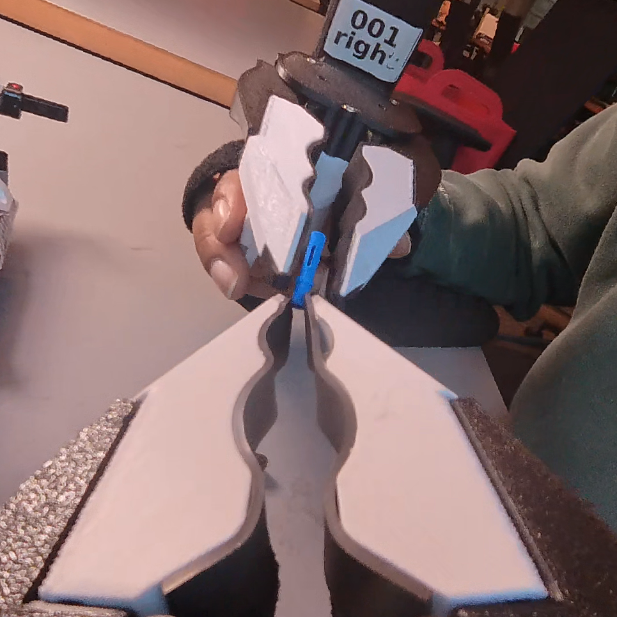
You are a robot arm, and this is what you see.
<question>Please compute the straight-line distance between the point at <321, 211> and the point at <296, 491>. Report lengths in inches. Answer in a sentence.</question>
<answer>The point at <296, 491> lies at a distance from the point at <321, 211> of about 5.2 inches.</answer>
<question>Please compute the straight-line distance between the point at <62, 505> and the point at <103, 409>. Report lengths in inches. Answer in a sentence.</question>
<answer>The point at <103, 409> lies at a distance from the point at <62, 505> of about 6.6 inches.</answer>
<question>Please compute the straight-line distance between the point at <605, 585> and the point at <149, 295>. Report lengths in inches. Answer in a sentence.</question>
<answer>The point at <149, 295> lies at a distance from the point at <605, 585> of about 11.2 inches.</answer>
<question>camera to the point at <605, 585> distance pls
Report lengths in inches. Answer in a sentence.</question>
<answer>The distance between the camera and the point at <605, 585> comes out to 2.5 inches.</answer>
<question>What distance is the point at <149, 295> from the camera at in inches? Answer in a sentence.</question>
<answer>From the viewpoint of this photo, the point at <149, 295> is 12.2 inches away.</answer>
<question>How far does the camera sit from the point at <103, 409> in inches? Answer in a sentence.</question>
<answer>The camera sees the point at <103, 409> at a depth of 9.1 inches.</answer>
